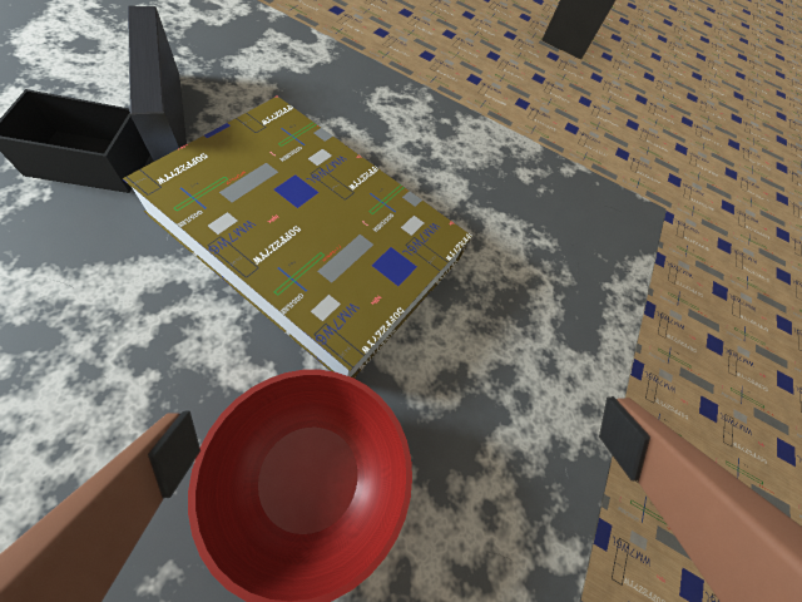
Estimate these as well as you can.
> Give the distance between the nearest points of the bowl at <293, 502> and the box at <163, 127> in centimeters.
around 18.3 cm
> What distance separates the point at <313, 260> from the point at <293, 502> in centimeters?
around 13.4 cm
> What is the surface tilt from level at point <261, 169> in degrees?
around 0°
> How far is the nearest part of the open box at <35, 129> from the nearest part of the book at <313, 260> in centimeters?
around 2.0 cm
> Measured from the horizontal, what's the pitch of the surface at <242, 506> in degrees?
around 46°
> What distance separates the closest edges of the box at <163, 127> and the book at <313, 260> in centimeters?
around 0.8 cm
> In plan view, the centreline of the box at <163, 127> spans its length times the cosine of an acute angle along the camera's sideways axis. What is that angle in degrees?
around 72°
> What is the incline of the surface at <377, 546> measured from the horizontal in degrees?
around 70°
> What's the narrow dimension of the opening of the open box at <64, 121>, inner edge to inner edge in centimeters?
around 4.3 cm
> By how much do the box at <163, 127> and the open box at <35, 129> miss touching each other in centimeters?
around 0.4 cm
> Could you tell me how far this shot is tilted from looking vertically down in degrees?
around 29°
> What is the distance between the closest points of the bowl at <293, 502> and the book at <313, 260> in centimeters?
around 0.5 cm
